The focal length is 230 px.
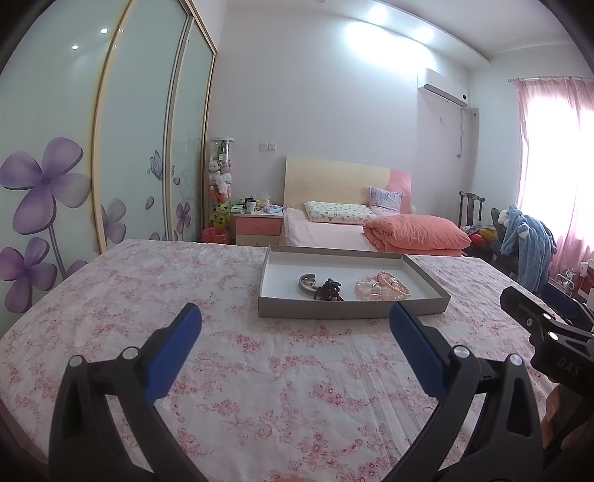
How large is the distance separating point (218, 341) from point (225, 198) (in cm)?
207.1

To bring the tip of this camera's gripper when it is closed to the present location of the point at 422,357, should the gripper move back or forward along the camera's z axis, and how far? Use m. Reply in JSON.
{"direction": "back", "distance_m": 0.062}

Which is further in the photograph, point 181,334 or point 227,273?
point 227,273

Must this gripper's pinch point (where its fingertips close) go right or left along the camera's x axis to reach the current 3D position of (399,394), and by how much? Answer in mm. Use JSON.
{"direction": "right", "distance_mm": 111}

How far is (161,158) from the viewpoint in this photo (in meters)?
1.291

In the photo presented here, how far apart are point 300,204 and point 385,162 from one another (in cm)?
111.8

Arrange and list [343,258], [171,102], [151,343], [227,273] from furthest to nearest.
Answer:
[171,102]
[343,258]
[227,273]
[151,343]

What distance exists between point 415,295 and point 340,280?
15.3 centimetres

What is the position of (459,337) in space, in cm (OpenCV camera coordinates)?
(25.4, 14.9, 26.6)

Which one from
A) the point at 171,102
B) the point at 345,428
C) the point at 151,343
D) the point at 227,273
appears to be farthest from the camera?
the point at 171,102

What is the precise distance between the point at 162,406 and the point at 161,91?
1.662 meters

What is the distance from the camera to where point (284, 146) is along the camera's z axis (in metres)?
2.232

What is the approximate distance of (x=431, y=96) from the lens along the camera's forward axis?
6.974 feet

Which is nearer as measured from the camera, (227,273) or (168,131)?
(227,273)

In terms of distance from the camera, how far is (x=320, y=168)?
7.470ft

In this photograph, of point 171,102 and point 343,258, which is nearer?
point 343,258

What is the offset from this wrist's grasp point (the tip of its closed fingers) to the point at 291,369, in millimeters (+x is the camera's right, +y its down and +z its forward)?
(-5, 107, 94)

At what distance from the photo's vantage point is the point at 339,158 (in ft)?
7.620

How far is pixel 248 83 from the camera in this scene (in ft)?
6.419

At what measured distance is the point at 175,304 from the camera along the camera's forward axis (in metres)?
0.307

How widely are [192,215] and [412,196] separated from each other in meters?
2.508

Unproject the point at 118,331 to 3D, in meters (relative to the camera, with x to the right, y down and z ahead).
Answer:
(-0.240, 0.121, 0.221)

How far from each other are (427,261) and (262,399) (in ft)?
1.862

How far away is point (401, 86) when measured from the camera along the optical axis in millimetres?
2076

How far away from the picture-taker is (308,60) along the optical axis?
6.305ft

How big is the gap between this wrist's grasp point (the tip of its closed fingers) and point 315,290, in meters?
0.264

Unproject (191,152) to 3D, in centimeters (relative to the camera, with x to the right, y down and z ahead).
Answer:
(-95.4, -82.2, 181.4)
